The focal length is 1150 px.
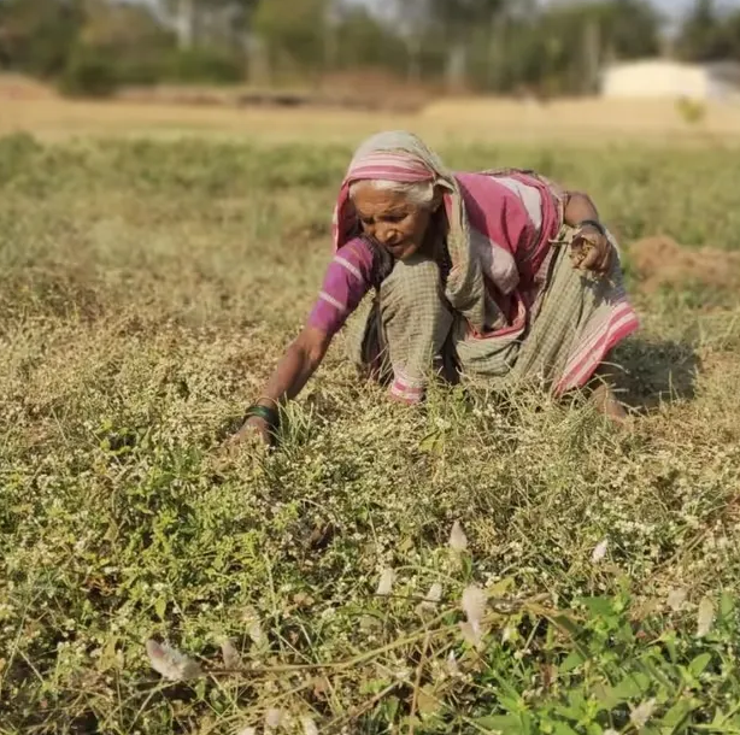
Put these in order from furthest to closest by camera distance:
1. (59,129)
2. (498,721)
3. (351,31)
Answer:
(351,31) > (59,129) > (498,721)

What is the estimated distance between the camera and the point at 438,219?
3135 mm

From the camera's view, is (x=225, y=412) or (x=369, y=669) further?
(x=225, y=412)

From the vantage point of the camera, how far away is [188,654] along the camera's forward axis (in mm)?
2170

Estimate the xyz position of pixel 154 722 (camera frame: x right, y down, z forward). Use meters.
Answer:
(-0.41, 0.67, 2.20)

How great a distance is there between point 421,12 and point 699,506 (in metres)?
57.1

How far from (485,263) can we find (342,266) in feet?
1.30

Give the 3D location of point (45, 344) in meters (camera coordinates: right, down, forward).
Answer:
(-1.00, -0.07, 3.56)

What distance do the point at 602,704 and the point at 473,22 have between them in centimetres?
5778

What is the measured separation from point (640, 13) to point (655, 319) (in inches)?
2215

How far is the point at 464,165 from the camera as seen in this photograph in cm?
1094

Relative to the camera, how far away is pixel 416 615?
2296mm

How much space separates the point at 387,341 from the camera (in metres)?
3.30

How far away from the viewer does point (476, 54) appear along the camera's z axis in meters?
50.2

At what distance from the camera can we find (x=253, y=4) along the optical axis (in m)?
55.9

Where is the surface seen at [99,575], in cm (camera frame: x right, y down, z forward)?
(-57, 44, 245)

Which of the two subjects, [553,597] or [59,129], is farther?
[59,129]

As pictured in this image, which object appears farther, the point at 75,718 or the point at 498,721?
the point at 75,718

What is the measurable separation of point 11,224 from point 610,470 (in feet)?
13.5

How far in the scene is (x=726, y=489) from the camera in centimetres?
265

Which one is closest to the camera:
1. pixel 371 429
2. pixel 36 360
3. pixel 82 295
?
pixel 371 429

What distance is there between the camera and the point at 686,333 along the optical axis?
14.1 ft

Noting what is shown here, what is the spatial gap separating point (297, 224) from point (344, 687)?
4.82m
